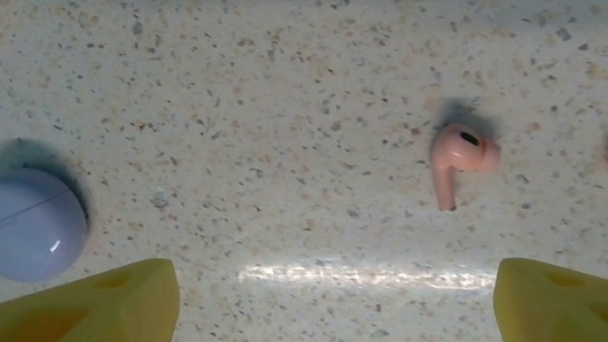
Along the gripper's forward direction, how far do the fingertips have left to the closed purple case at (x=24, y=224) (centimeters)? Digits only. 7.1
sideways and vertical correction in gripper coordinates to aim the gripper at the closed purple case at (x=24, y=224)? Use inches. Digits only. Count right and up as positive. -4.9, -1.8
